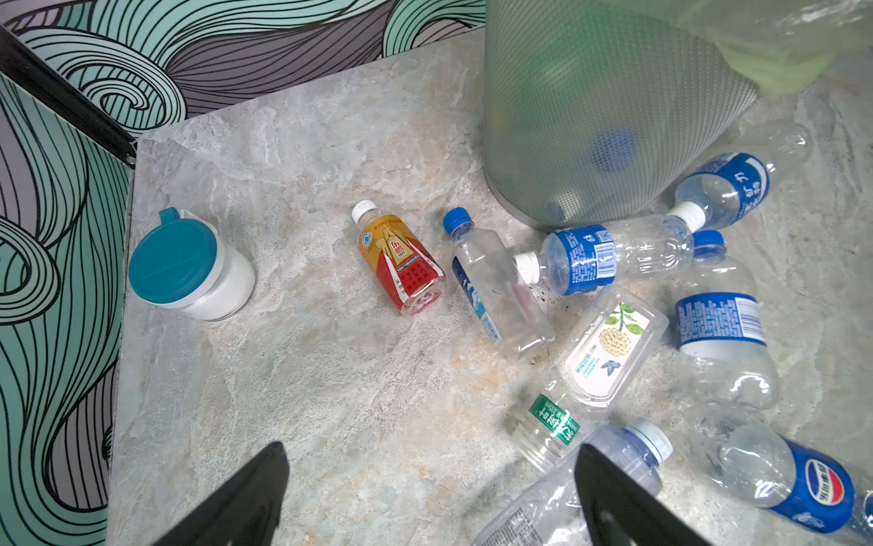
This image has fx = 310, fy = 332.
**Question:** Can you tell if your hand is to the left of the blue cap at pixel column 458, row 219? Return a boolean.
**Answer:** True

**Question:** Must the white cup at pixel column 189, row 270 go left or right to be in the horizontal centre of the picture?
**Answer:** right

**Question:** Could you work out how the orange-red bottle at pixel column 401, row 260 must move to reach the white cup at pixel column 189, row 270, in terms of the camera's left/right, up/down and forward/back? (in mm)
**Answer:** left: 204, then down: 9, then back: 9

